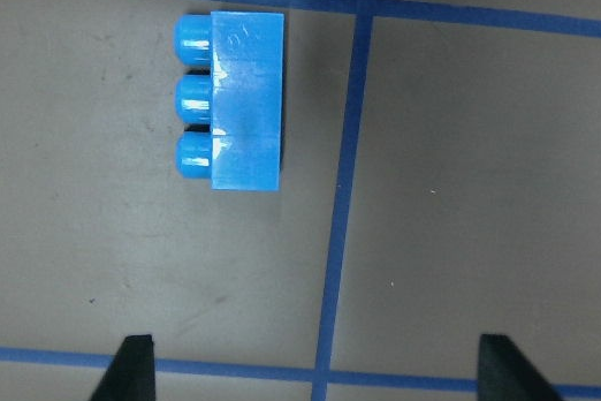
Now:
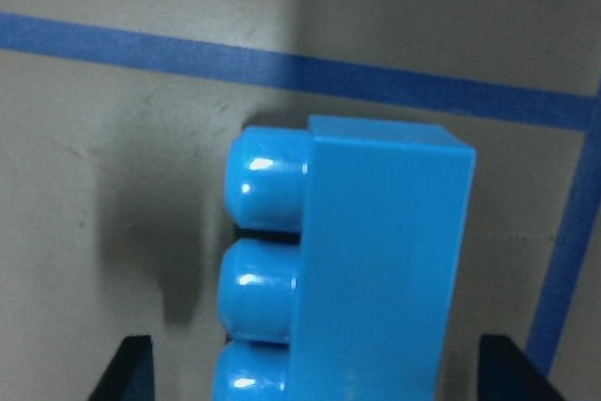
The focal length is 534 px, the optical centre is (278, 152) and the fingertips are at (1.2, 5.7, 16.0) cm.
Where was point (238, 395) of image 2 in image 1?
[187, 155]
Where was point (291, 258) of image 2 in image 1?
[208, 80]
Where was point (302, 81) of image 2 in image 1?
out of view
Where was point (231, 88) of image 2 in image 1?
[175, 0]
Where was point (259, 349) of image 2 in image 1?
[196, 130]
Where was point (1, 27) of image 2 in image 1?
out of view
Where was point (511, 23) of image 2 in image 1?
out of view
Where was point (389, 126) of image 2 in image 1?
[254, 13]
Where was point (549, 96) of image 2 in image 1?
out of view
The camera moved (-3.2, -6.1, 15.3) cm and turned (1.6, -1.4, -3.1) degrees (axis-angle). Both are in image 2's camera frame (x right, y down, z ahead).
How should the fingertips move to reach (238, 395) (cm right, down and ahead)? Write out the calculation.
Match in image 1: (187, 155)
Lens distortion: small
With the camera's turn undone = (187, 155) rotated by (-1.6, 1.4, 3.1) degrees = (200, 165)
Parallax in y = 165 - 395 = -230 px
Pixels from centre = 165 - 152 = 13 px
Depth = (focal length * move down - pixels from centre * move ahead) / parallax = (534 * (-6.1) - 13 * 15.3) / (-230) = (-3257.4 - 198.9) / (-230) = -3456.3 / (-230) = 15.0 cm
Right of the camera = (x - centre x) * depth / focal length = (238 - 278) * 15.0 / 534 = -1.1 cm
Down from the camera = (y - centre y) * depth / focal length = (395 - 152) * 15.0 / 534 = 6.8 cm
Offset = (right, down, depth) - fingertips = (-1.1, 6.8, 15.0) - (1.2, 5.7, 16.0) = (-2.3, 1.1, -1.0) cm
Between the fingers? maybe
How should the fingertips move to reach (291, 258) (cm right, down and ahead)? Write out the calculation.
Match in image 1: (208, 80)
Lens distortion: small
With the camera's turn undone = (208, 80) rotated by (-1.6, 1.4, 3.1) degrees = (225, 92)
Parallax in y = 92 - 258 = -166 px
Pixels from centre = 92 - 152 = -60 px
Depth = (focal length * move down - pixels from centre * move ahead) / parallax = (534 * (-6.1) - (-60) * 15.3) / (-166) = (-3257.4 - (-918)) / (-166) = -2339.4 / (-166) = 14.1 cm
Right of the camera = (x - centre x) * depth / focal length = (291 - 278) * 14.1 / 534 = 0.3 cm
Down from the camera = (y - centre y) * depth / focal length = (258 - 152) * 14.1 / 534 = 2.8 cm
Offset = (right, down, depth) - fingertips = (0.3, 2.8, 14.1) - (1.2, 5.7, 16.0) = (-0.9, -2.9, -1.9) cm
Between the fingers? no
